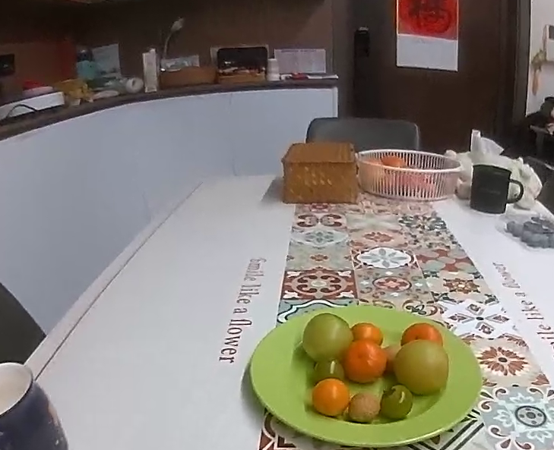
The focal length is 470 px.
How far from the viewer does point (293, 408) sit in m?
0.377

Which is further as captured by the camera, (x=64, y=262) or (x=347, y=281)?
(x=64, y=262)

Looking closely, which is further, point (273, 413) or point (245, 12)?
point (245, 12)

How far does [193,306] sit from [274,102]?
1593mm

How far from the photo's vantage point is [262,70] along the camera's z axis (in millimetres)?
2174

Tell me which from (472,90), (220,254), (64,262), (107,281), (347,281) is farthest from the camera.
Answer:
(472,90)

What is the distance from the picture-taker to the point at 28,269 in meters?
1.257

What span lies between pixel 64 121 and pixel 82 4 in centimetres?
86.9

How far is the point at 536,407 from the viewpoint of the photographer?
0.374m

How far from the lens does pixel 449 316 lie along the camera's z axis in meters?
0.545

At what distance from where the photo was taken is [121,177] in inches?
75.96

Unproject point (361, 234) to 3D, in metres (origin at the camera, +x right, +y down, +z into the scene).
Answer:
(0.150, 0.014, 0.829)

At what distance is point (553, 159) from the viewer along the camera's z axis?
2.009 metres

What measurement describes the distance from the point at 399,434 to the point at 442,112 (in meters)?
2.384

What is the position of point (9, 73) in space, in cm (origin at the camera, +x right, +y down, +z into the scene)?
(-111.9, -71.8, 169.8)

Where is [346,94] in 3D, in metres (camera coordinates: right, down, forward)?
(0.328, -0.664, 2.263)

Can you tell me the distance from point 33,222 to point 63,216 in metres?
0.177

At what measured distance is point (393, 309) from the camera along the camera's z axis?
52.0 cm

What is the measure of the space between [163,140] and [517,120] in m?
1.783

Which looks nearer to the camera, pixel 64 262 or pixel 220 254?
pixel 220 254

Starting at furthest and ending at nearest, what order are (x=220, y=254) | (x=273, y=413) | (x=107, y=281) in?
(x=220, y=254) → (x=107, y=281) → (x=273, y=413)

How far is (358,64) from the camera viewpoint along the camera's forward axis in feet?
7.857

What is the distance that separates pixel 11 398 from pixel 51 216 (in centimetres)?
119.4
